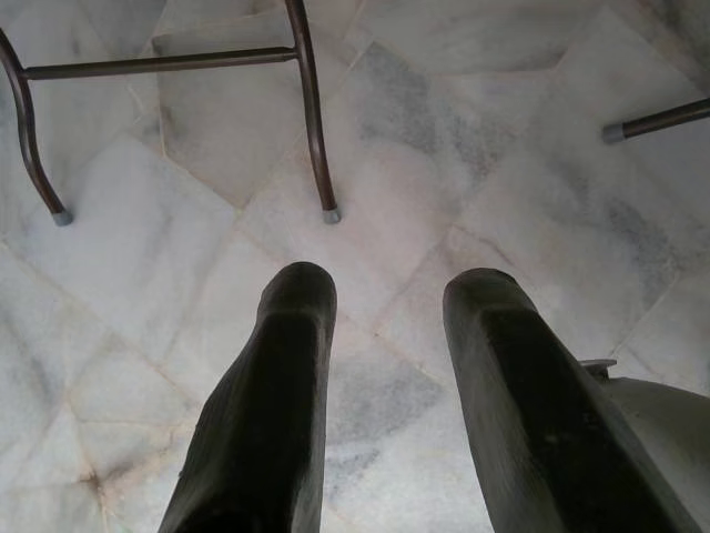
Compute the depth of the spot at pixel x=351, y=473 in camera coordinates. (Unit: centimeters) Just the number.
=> 69.2
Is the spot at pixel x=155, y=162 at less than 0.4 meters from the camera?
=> no
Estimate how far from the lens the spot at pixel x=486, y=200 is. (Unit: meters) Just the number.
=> 0.685
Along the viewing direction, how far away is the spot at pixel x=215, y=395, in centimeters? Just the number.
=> 6.7
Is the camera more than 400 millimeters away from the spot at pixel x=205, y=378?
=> yes
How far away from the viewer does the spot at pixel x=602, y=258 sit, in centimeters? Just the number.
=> 65.9
